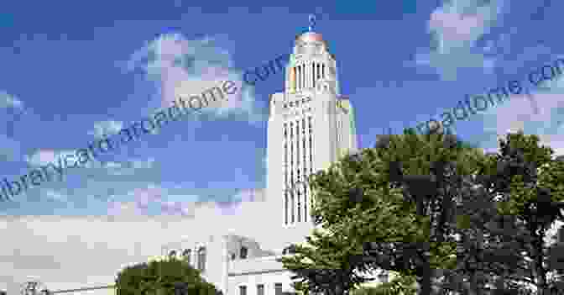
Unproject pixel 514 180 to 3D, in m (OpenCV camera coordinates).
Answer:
(14.28, 2.01, 34.88)

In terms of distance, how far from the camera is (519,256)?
3450 cm

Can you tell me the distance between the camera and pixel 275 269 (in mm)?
72375

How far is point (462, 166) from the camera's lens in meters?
33.8

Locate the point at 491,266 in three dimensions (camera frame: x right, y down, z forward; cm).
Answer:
(1282, 724, 3469)

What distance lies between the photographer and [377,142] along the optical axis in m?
36.6

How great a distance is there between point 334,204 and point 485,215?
31.2ft

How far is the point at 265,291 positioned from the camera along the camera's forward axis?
7194cm

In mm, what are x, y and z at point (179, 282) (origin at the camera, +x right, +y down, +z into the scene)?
(-10343, 13593, 57000)

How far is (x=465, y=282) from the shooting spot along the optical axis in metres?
34.4

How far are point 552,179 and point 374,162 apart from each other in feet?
33.8

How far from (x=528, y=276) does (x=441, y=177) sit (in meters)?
8.09

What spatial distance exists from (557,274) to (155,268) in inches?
1515

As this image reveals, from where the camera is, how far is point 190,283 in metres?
58.0

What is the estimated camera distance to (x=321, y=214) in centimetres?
3516

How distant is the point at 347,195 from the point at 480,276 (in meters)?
9.56

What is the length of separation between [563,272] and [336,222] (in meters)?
14.1

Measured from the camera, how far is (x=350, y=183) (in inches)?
1336
